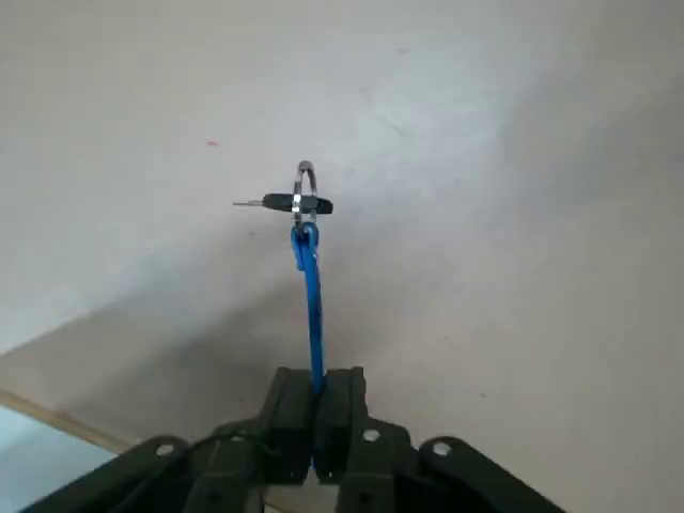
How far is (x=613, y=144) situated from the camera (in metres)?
0.35

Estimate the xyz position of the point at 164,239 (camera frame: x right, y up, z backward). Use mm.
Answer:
(-156, 18, -355)

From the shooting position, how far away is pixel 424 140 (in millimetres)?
344

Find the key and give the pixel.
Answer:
(290,202)

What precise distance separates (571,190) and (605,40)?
122mm

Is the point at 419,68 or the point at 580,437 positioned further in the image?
the point at 580,437

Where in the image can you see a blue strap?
[313, 310]

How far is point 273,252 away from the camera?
0.36 meters

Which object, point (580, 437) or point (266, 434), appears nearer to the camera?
point (266, 434)

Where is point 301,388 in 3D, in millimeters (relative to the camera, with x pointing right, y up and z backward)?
(-14, -40, -129)

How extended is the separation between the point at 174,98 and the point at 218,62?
4.7 cm

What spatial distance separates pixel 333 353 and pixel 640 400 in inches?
11.49

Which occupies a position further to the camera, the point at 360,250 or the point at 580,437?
the point at 580,437

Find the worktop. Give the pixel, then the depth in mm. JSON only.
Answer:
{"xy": [513, 159], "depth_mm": 348}

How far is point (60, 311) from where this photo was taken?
1.193 ft

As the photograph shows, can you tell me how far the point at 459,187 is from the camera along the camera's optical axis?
0.35m

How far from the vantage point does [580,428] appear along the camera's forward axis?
0.39 m

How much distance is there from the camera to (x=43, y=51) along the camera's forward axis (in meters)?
0.33

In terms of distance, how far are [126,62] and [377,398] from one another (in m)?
0.36

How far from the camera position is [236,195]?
13.75 inches

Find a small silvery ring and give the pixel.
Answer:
(307, 183)
